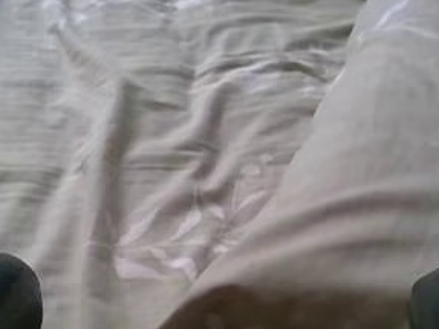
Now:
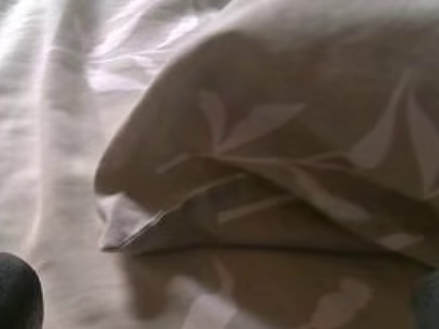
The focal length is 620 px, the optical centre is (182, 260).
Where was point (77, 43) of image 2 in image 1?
[108, 236]
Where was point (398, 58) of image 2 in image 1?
[341, 315]
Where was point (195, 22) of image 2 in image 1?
[198, 217]
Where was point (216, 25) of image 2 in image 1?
[220, 273]
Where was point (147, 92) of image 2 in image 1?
[169, 315]
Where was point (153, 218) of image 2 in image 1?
out of view
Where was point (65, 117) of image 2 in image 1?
[100, 303]
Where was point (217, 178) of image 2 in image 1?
out of view
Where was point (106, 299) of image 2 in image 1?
out of view
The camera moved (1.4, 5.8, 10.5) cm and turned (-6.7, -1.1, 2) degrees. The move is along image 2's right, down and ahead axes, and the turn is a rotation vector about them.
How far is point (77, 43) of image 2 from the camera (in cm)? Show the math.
Match in image 1: (108, 236)
Lens distortion: small
With the camera's turn undone = (108, 236) rotated by (6.7, 1.1, -2) degrees = (117, 165)
Parallax in y = 165 - 43 = 122 px
Pixels from centre = 165 - 260 = -95 px
Depth = (focal length × move down - pixels from centre × move ahead) / parallax = (620 × 5.8 - (-95) × 10.5) / 122 = (3596 - (-997.5)) / 122 = 4593.5 / 122 = 37.7 cm
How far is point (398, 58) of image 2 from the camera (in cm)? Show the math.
Match in image 1: (341, 315)
Lens distortion: small
With the camera's turn undone = (341, 315) rotated by (6.7, 1.1, -2) degrees = (354, 237)
Parallax in y = 237 - 58 = 179 px
Pixels from centre = 237 - 260 = -23 px
Depth = (focal length × move down - pixels from centre × move ahead) / parallax = (620 × 5.8 - (-23) × 10.5) / 179 = (3596 - (-241.5)) / 179 = 3837.5 / 179 = 21.4 cm
